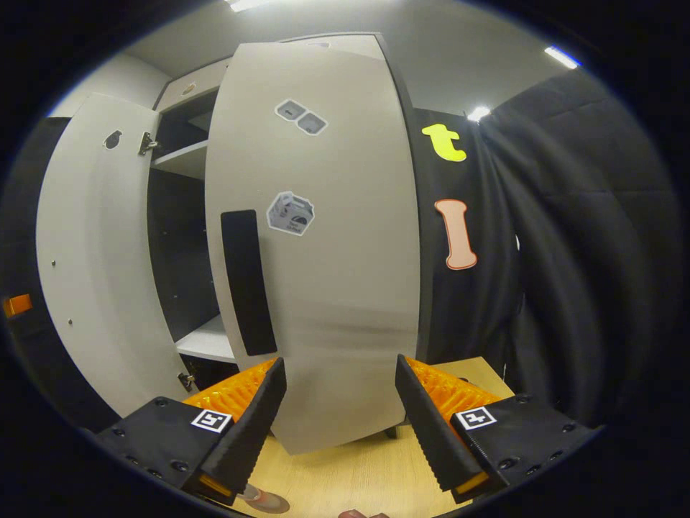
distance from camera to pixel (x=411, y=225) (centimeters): 29.0
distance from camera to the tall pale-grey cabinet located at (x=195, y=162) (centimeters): 36.7
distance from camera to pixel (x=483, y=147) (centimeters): 87.3
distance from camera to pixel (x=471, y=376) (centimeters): 62.1
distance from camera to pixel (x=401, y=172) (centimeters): 27.6
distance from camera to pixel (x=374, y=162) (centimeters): 26.8
